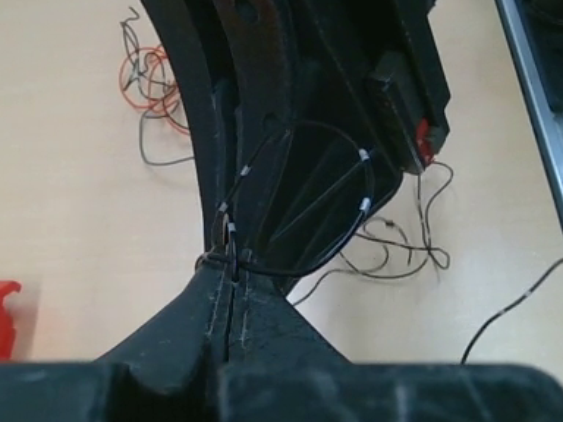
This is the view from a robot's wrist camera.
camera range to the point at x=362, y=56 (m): 0.159
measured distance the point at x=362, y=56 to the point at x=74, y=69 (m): 0.401
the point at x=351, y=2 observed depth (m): 0.149
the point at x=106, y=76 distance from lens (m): 0.486
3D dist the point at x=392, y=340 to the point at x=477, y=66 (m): 0.230
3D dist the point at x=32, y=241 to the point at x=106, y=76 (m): 0.157
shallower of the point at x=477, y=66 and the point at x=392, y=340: point at x=392, y=340
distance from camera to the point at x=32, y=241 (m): 0.418
